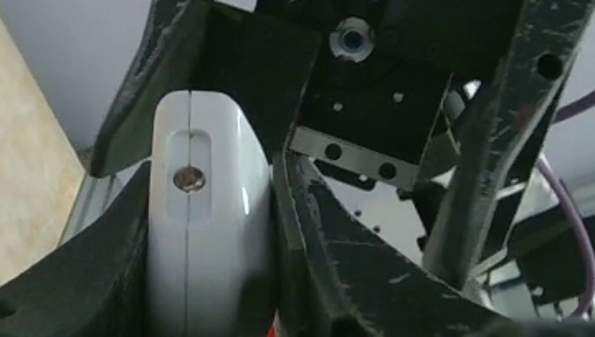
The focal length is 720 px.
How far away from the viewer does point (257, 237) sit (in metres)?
0.115

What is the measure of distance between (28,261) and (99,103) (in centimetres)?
28.3

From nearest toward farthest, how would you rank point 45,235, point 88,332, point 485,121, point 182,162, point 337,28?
point 88,332, point 182,162, point 485,121, point 337,28, point 45,235

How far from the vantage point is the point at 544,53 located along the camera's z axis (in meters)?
0.216

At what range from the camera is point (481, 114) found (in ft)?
0.676

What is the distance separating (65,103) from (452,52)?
2.368 ft

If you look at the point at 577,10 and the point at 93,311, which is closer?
the point at 93,311

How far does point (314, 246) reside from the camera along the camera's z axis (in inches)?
4.06

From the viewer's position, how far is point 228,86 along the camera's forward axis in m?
0.250

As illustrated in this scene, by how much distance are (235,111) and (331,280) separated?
4.3cm

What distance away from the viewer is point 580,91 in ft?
2.978

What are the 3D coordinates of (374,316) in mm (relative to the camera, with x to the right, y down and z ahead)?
(8, 15, 79)

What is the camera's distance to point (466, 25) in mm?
239

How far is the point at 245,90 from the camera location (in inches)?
9.82

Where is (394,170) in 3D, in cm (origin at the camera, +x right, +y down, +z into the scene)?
(3.4, 0.0, 25.9)

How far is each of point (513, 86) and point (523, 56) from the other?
0.011 meters

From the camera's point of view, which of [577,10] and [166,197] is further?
[577,10]

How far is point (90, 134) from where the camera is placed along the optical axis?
0.902 m

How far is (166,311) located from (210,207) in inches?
0.66

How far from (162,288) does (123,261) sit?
0.051ft

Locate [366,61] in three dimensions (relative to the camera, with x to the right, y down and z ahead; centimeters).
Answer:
(2.4, -3.8, 25.7)

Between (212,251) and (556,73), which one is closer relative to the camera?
(212,251)

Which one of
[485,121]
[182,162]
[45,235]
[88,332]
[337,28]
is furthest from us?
[45,235]
